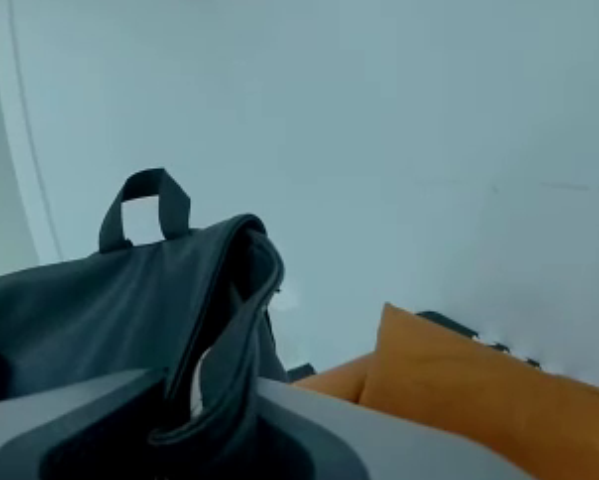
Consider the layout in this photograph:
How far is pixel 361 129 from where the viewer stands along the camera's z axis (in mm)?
822

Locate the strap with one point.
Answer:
(175, 205)

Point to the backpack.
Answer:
(90, 310)

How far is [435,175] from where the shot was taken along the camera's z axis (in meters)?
0.675

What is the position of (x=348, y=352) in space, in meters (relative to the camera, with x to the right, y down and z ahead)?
(0.196, 0.417, 1.149)

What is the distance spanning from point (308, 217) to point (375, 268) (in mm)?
363

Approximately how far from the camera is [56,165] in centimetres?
97.9

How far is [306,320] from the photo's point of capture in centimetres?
140.0

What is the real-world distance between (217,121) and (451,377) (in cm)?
128.8

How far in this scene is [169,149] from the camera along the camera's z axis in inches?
48.20

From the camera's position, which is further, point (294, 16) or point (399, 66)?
point (294, 16)

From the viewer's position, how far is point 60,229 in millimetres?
1036

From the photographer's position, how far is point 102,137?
1.062m

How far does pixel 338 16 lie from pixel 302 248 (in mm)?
843

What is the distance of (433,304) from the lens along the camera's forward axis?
29.84 inches

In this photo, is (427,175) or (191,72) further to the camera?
(191,72)

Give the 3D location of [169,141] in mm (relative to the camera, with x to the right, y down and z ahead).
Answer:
(-562, -452, 1218)

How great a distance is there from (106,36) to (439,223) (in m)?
1.450

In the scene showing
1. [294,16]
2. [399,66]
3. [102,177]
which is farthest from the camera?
[102,177]
